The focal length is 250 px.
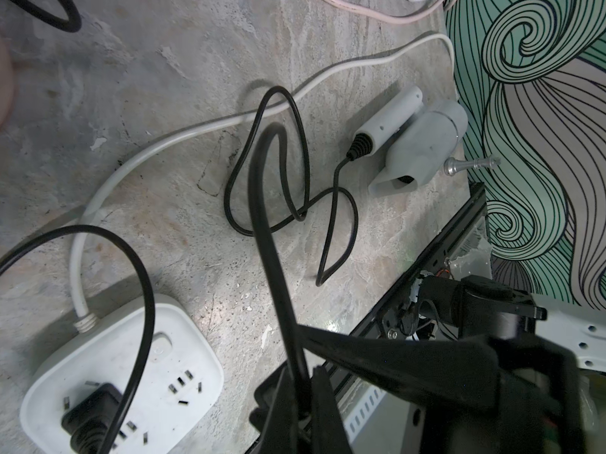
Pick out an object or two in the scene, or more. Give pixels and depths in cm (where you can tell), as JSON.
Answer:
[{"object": "black cord", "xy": [260, 188]}, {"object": "grey-white blow dryer", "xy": [417, 133], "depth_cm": 31.3}]

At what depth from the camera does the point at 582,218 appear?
0.466 meters

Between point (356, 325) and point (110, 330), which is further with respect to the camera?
point (356, 325)

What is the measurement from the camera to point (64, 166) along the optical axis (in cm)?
16.4

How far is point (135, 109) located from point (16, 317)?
14.5 cm

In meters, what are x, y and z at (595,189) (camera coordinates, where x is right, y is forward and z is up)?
(0.504, 0.437, 0.061)

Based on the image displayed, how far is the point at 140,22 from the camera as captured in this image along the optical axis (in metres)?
0.185

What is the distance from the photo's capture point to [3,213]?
150mm

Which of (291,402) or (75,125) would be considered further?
(75,125)

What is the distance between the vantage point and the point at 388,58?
334 millimetres

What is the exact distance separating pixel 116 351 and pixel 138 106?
157 millimetres

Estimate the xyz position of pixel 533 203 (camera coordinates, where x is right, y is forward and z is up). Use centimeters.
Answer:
(46.2, 50.8, 4.4)

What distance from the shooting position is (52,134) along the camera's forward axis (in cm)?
16.1

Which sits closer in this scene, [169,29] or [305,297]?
[169,29]

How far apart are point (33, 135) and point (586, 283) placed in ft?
2.714

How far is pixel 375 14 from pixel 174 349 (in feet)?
1.301

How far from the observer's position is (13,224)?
15.3 centimetres

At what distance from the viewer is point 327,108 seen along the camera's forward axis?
28.8 centimetres
